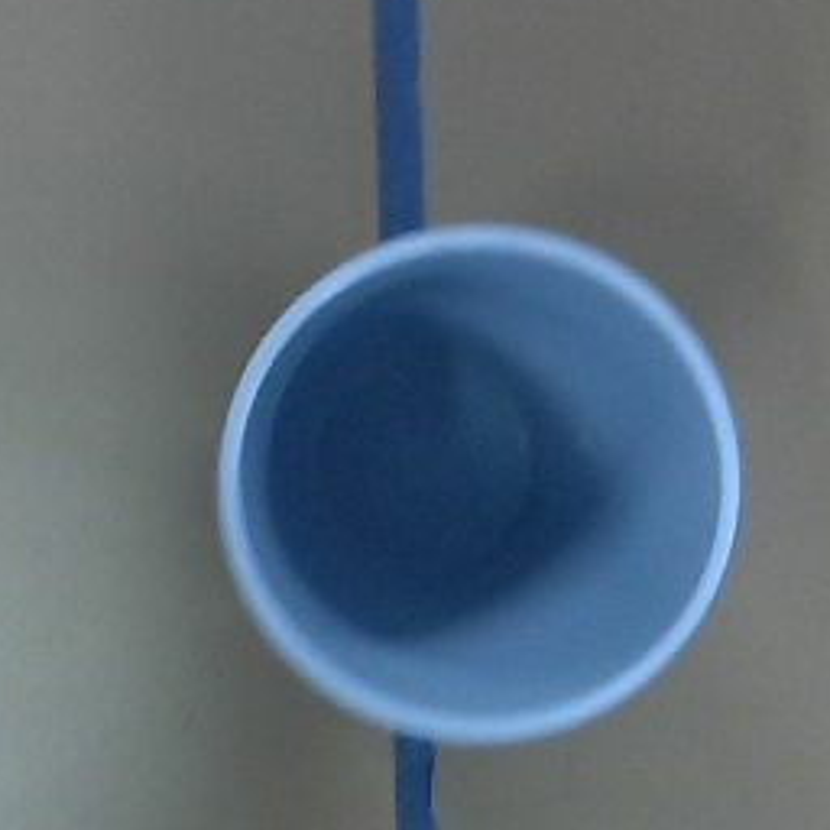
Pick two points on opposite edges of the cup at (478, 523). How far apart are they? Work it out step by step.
Real size: about 8.5 cm
Edge pixels: (478, 228), (478, 740)
Apparent size = 740 - 228 = 512 px
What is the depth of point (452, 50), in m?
0.32
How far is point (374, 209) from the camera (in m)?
0.33
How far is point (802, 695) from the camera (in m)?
0.34
